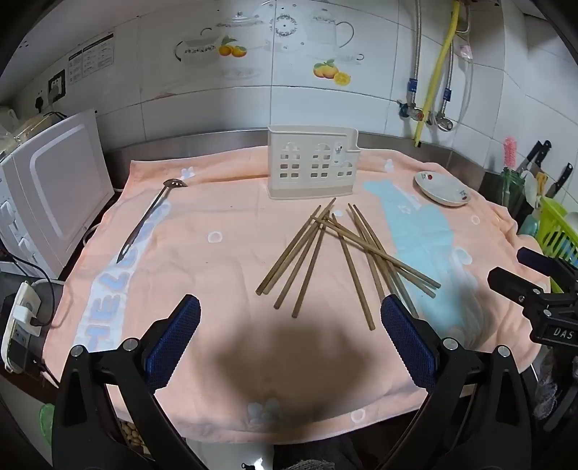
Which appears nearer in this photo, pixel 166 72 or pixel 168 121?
pixel 166 72

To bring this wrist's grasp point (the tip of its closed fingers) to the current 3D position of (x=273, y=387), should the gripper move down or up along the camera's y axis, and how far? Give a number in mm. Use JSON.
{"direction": "down", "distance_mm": 118}

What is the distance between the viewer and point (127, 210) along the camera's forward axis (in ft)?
1.187

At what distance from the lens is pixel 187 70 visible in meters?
0.367

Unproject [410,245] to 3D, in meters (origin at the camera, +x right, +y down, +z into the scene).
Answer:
(0.217, 0.021, 0.363)

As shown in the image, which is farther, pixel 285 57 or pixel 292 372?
pixel 285 57

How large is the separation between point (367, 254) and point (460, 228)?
28.8cm

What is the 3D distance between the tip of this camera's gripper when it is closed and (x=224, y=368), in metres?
0.140

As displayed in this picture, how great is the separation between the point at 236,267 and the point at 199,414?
0.201 metres

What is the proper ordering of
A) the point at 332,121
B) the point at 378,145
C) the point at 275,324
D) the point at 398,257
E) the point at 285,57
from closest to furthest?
the point at 275,324, the point at 398,257, the point at 285,57, the point at 332,121, the point at 378,145

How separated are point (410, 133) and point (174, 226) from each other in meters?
0.684

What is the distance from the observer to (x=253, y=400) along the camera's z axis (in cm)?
17.0

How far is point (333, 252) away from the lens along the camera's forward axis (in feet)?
1.114

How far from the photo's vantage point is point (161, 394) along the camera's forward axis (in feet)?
0.510

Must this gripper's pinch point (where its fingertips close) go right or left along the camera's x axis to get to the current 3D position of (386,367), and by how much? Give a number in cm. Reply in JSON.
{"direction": "right", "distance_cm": 10.6}

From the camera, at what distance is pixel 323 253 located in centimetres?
33.8

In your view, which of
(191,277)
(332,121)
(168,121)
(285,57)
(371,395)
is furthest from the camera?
(332,121)

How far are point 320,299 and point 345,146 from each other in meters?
0.299

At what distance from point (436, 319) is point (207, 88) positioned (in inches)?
24.69

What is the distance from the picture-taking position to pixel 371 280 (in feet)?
0.984

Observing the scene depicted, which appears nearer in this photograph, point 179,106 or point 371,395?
point 371,395

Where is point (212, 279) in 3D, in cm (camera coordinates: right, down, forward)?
(-10.6, 6.1, 28.4)

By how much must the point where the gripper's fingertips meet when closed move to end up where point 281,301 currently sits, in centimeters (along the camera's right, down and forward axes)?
(-1.1, 4.9, 13.6)

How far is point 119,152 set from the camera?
1.390 feet

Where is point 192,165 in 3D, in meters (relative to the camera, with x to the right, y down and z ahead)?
(-0.245, -0.169, 0.492)

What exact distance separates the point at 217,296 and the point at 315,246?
0.548ft

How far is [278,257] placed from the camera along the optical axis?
32.5 cm
